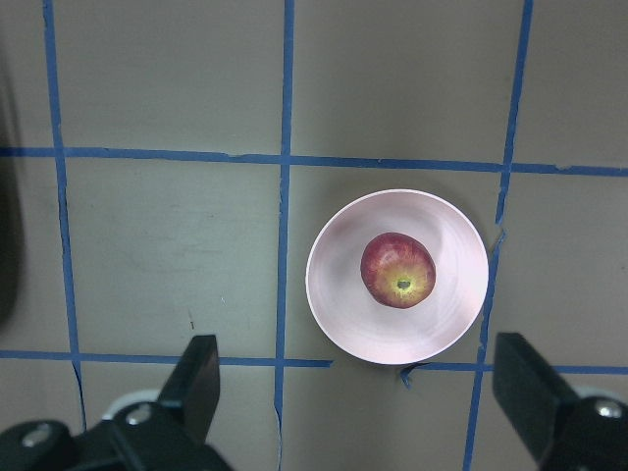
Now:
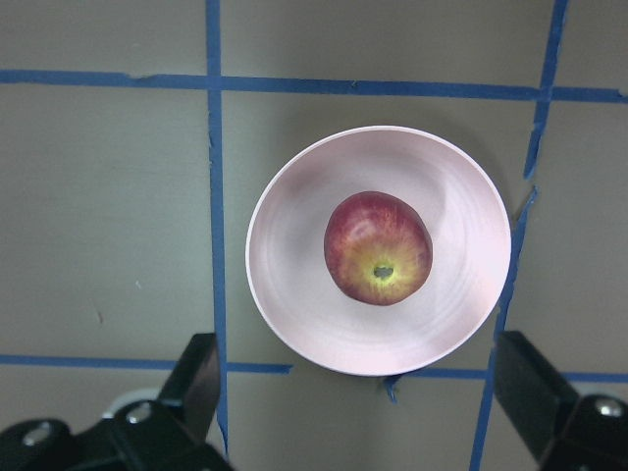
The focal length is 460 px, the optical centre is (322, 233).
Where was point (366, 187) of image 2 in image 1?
[389, 230]
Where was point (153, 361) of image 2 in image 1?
[228, 359]
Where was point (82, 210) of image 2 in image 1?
[187, 246]
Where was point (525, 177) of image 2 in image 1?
[496, 223]
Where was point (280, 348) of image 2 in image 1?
[324, 347]
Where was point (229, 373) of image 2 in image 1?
[285, 367]
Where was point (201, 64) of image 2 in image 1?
[277, 147]
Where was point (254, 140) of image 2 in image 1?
[311, 198]
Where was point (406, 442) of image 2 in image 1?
[417, 423]
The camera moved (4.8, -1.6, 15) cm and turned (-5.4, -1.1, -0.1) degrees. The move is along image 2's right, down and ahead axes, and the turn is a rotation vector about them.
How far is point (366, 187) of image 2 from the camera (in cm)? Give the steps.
In image 1: (389, 230)
Lens distortion: small
With the camera's turn undone = (389, 230) rotated by (5.4, 1.1, 0.1) degrees = (398, 187)
Shift in x = 398 - 366 = 32 px
Pixels from centre = 398 - 322 = 76 px
Depth = (focal length * move right - pixels from centre * move ahead) / shift = (460 * 4.8 - 76 * 15) / 32 = (2208 - 1140) / 32 = 1068 / 32 = 33.4 cm
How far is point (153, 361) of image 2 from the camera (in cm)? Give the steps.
In image 1: (228, 359)
Lens distortion: small
With the camera's turn undone = (228, 359) rotated by (5.4, 1.1, 0.1) degrees = (239, 313)
Shift in x = 239 - 153 = 86 px
Pixels from centre = 239 - 322 = -83 px
Depth = (focal length * move right - pixels from centre * move ahead) / shift = (460 * 4.8 - (-83) * 15) / 86 = (2208 - (-1245)) / 86 = 3453 / 86 = 40.2 cm
